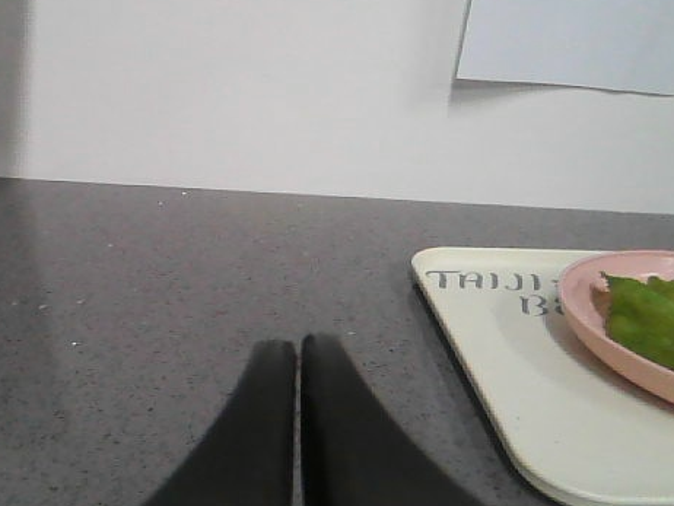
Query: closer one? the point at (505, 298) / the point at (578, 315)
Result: the point at (578, 315)
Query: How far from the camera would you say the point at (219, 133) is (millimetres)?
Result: 662mm
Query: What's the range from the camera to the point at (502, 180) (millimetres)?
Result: 691mm
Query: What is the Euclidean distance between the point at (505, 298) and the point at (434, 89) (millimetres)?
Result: 248mm
